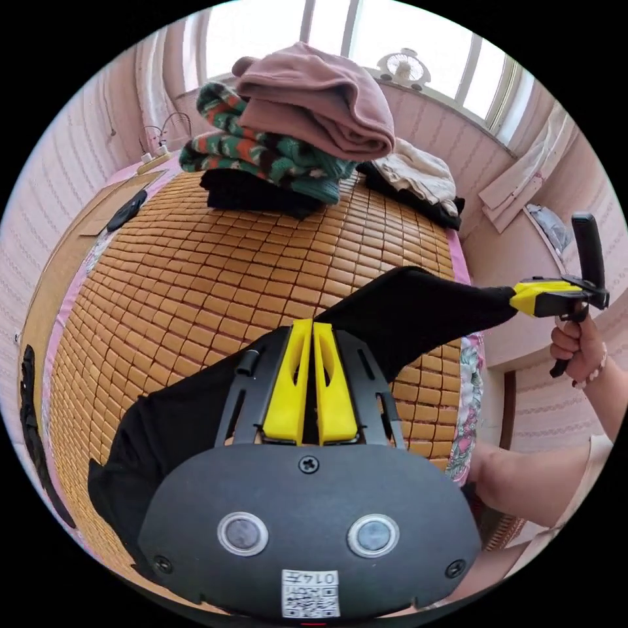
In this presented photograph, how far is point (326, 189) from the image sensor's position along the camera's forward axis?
0.272 metres

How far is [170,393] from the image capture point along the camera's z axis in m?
0.188

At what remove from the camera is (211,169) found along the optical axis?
0.233 metres

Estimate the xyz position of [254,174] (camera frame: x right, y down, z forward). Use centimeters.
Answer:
(-10.5, -24.2, 23.7)

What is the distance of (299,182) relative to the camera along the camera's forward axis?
25.3cm

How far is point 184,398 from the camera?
0.617 feet

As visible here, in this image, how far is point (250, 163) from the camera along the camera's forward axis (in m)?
0.219

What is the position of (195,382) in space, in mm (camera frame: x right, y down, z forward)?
(-158, 79, 200)

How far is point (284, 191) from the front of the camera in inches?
10.64

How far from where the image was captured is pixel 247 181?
257 mm

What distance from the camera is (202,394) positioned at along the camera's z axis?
0.635 ft
